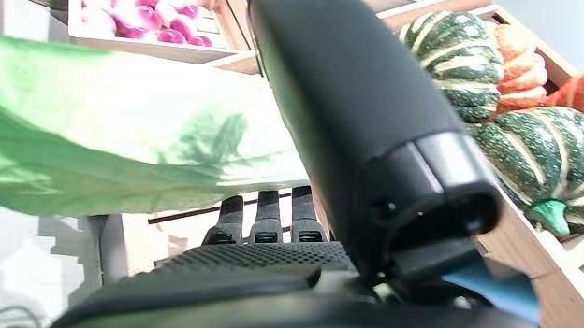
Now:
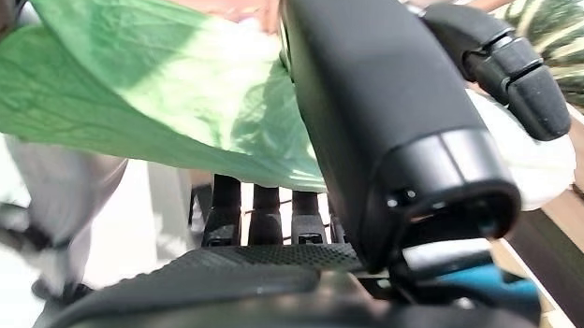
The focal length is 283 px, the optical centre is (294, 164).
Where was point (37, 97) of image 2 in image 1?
out of view
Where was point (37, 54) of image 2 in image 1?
out of view
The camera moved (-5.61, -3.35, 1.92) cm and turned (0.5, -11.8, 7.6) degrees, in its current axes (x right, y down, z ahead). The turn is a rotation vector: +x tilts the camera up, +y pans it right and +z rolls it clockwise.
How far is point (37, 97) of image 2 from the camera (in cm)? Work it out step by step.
Match in image 1: out of view, so can't triangulate
Estimated depth: about 10.9 cm
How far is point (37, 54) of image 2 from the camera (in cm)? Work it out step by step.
Match in image 1: out of view, so can't triangulate
Estimated depth: about 10.6 cm
